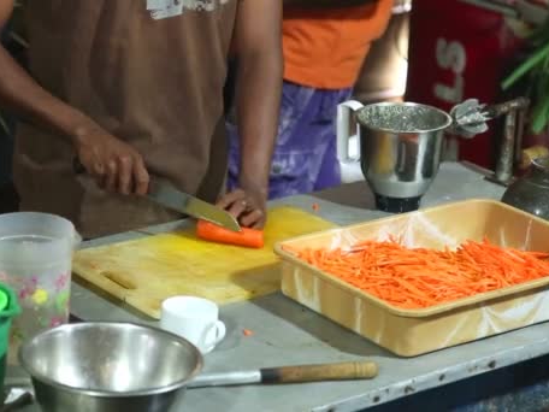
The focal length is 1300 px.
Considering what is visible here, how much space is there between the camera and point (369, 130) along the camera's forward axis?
2.94m

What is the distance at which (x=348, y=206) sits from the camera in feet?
10.1

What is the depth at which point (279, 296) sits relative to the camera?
2.53 metres

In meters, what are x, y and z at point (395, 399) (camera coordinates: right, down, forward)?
(0.21, 0.34, 2.29)

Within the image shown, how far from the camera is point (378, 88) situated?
210 inches

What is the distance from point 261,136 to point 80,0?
57 centimetres

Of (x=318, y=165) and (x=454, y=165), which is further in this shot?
(x=318, y=165)

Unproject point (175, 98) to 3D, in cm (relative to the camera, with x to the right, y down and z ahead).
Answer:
(-24, -26, 309)

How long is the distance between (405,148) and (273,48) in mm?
488

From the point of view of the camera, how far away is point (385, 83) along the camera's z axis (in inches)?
210

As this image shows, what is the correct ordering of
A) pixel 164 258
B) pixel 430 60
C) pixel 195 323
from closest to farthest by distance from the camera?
pixel 195 323 → pixel 164 258 → pixel 430 60

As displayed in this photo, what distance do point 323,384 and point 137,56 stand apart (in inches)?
43.4

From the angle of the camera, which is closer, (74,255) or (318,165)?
(74,255)

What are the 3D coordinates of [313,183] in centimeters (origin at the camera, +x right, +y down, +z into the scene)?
(13, -7, 427)

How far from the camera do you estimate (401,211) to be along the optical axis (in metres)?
3.02

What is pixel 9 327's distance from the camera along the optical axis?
205 centimetres

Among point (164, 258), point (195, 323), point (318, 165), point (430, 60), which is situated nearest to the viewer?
point (195, 323)

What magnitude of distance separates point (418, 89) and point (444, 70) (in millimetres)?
176

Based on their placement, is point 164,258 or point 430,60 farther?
point 430,60

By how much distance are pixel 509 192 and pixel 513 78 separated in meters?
1.53

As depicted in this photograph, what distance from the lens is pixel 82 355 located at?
2.07m

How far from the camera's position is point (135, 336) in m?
2.07

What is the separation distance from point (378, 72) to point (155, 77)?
7.86 feet
